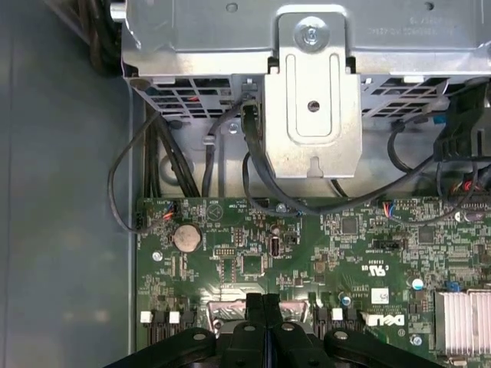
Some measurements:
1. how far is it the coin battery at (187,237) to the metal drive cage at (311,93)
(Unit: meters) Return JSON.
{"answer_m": 0.135}
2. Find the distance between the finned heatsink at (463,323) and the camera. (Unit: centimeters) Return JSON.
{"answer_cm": 21.7}
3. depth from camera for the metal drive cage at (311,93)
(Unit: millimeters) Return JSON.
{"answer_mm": 152}
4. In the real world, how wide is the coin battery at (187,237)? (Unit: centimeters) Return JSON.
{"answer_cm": 2.2}
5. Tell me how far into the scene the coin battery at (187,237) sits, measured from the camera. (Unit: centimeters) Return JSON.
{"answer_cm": 22.5}
